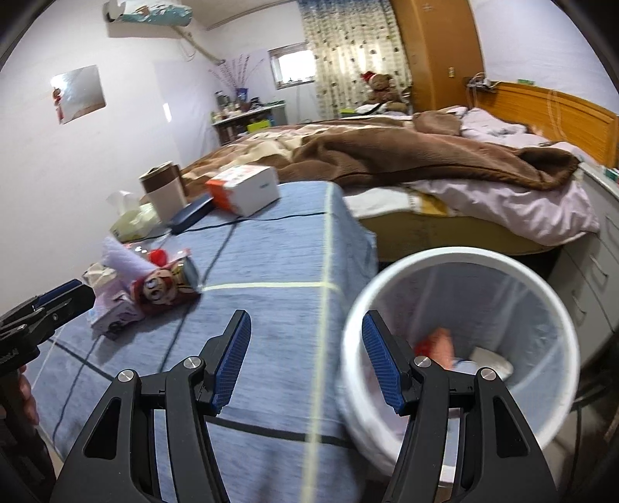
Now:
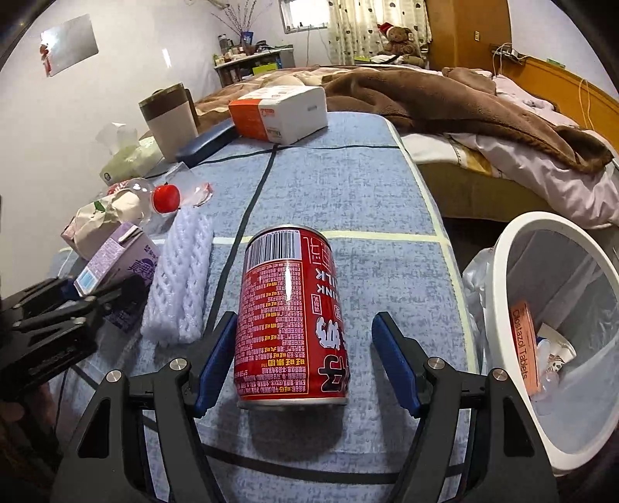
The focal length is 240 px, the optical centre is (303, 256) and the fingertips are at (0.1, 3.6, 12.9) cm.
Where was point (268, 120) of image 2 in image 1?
[231, 198]
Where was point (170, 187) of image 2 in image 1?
[160, 251]
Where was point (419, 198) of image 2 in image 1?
[321, 255]
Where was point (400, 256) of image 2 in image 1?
[287, 297]
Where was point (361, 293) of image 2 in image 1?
[256, 319]
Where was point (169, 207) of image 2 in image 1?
[160, 266]
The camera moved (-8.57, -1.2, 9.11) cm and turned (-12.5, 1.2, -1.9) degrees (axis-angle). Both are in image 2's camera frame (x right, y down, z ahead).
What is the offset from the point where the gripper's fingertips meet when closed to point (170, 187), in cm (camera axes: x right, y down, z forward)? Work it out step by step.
Same point in image 1: (160, 251)
Lens distortion: too large to triangulate
Estimated depth ≈ 20.9 cm
Right of the camera ≈ -13.6 cm
Down from the camera ≈ -7.1 cm
From the fingertips = (right, down, depth) - fingertips = (-13.6, -7.1, 20.9) - (0.1, 3.6, 12.9) = (-13.7, -10.7, 8.0) cm
Between the fingers? no
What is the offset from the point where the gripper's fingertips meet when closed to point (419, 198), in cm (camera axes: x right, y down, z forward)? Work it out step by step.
Same point in image 1: (321, 255)
Lens distortion: too large to triangulate
Estimated depth ≈ 18.7 cm
Right of the camera ≈ 10.2 cm
Down from the camera ≈ -5.1 cm
From the fingertips = (right, down, depth) - fingertips = (10.2, -5.1, 18.7) - (0.1, 3.6, 12.9) = (10.1, -8.7, 5.8) cm
Between the fingers? no
